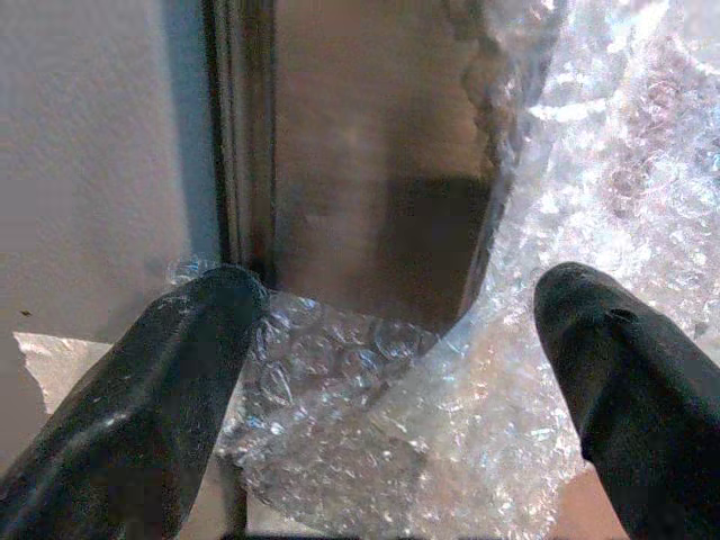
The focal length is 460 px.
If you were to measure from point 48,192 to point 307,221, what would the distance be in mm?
54

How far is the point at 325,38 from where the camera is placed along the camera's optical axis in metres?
0.077

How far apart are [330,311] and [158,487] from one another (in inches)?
2.11

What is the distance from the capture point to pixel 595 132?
3.64 inches

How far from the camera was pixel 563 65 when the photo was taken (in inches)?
3.25

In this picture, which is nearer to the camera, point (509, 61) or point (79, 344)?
point (509, 61)

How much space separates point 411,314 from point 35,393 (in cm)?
11.2

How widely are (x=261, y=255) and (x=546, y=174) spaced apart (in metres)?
0.063

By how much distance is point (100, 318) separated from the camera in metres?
0.113

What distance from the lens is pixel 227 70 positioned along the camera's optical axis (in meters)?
0.084

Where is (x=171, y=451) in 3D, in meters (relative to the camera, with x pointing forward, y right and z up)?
(0.064, -0.027, -0.026)

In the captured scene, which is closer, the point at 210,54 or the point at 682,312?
the point at 210,54

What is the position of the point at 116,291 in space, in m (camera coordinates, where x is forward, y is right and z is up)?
(0.107, -0.059, -0.006)

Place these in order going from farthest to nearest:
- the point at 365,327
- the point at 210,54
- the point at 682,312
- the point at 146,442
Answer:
the point at 682,312
the point at 365,327
the point at 210,54
the point at 146,442

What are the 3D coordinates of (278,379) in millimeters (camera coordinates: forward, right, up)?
(115, -22, -28)

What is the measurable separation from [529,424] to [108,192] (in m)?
0.120

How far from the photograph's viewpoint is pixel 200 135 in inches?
3.47

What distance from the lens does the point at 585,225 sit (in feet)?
0.353

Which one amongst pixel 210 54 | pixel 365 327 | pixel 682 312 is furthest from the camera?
pixel 682 312

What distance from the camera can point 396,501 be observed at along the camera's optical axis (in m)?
0.137

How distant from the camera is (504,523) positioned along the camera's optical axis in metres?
0.138

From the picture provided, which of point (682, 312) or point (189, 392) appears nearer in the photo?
point (189, 392)

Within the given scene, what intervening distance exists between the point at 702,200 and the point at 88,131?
14.3cm
